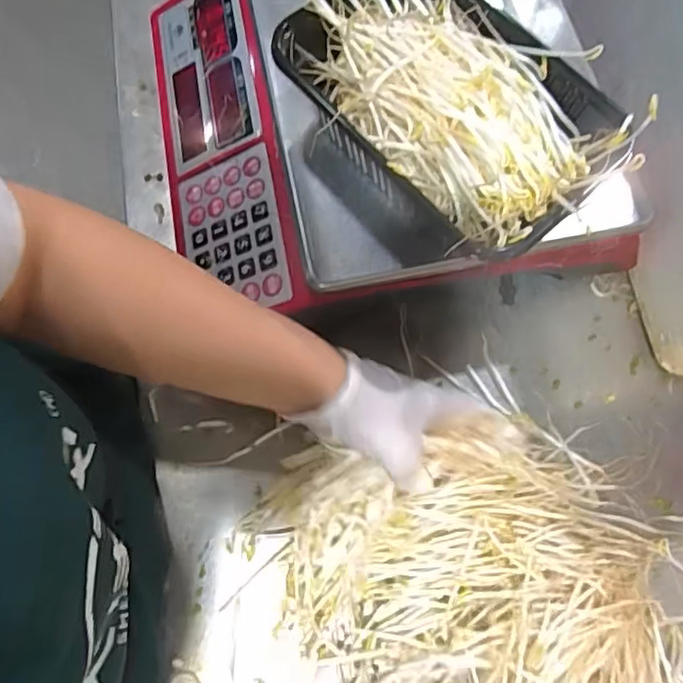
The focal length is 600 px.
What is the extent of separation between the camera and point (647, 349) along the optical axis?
45.3 centimetres

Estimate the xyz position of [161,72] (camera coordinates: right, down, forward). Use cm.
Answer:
(-14.7, -22.0, 47.7)

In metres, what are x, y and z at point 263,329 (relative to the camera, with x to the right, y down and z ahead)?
(-0.043, -0.008, 0.337)

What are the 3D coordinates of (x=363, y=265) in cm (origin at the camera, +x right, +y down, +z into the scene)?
(1.3, -4.5, 35.1)

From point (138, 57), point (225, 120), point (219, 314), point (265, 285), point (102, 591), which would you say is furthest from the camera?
point (138, 57)

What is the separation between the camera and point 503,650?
14.72 inches

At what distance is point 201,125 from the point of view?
44.4cm

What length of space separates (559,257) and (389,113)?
5.78 inches

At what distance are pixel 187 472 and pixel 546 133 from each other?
31.6cm

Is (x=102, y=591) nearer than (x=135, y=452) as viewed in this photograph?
Yes

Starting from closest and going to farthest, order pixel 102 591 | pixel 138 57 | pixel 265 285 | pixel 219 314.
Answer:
pixel 102 591
pixel 219 314
pixel 265 285
pixel 138 57

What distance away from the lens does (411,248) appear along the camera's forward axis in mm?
351

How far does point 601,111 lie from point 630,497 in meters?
0.27

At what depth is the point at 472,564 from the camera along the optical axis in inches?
15.51

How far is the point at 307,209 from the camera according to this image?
1.213ft

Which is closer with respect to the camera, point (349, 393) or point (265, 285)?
point (349, 393)

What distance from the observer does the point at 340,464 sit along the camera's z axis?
0.39 meters

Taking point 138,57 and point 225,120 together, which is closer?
point 225,120

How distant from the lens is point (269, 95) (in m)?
0.39

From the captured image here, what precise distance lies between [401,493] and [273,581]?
0.327 ft

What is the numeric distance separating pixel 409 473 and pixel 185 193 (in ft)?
0.82

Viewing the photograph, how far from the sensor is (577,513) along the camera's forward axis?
0.42 m

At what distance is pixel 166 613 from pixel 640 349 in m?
0.38
